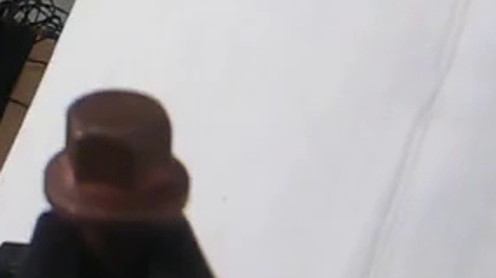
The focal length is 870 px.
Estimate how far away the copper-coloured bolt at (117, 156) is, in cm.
11.4
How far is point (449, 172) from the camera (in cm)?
42.8
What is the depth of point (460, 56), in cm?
45.8
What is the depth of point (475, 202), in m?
0.41
